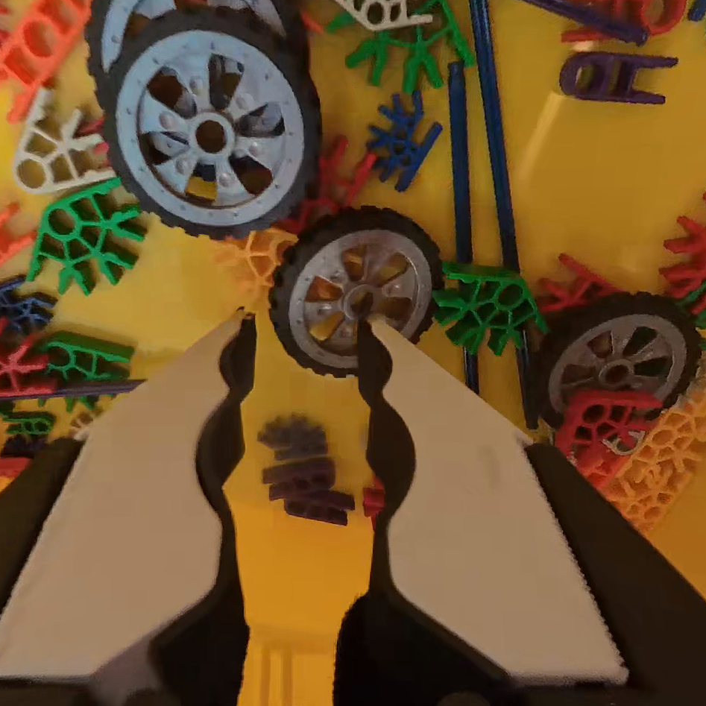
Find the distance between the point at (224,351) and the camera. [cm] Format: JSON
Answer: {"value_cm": 11.7}
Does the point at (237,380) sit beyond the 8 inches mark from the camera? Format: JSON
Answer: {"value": false}
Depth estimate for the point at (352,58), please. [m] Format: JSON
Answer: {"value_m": 0.133}
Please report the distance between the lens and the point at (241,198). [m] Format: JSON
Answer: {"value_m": 0.134}
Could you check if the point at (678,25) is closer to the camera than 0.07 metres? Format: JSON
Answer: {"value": false}
